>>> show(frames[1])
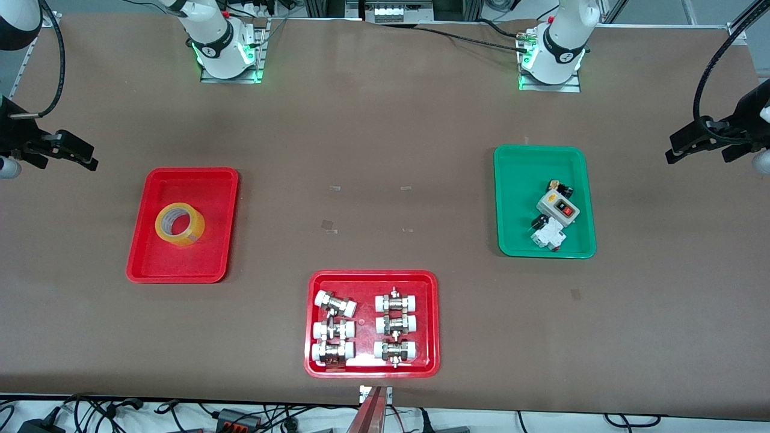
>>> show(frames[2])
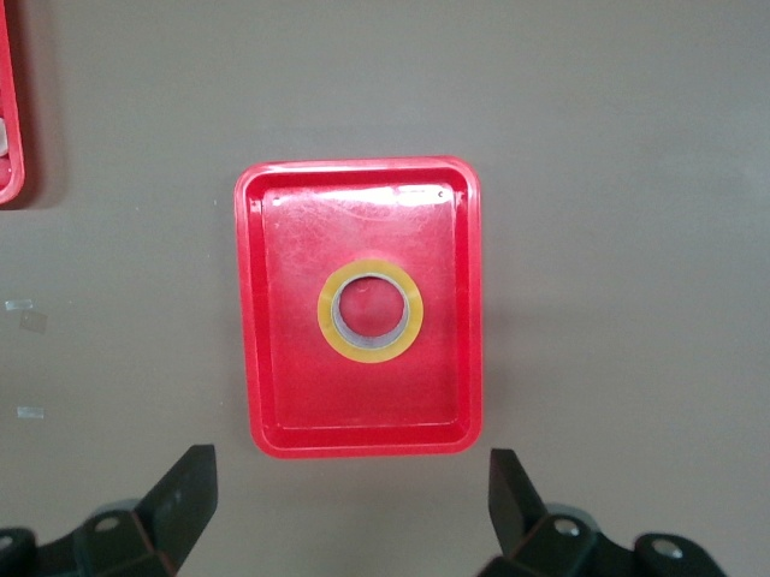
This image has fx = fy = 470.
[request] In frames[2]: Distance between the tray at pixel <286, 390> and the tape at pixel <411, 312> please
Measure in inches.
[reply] around 7.2 in
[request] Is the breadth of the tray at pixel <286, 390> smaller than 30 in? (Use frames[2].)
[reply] yes
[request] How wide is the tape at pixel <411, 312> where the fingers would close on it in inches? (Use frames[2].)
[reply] around 4.4 in
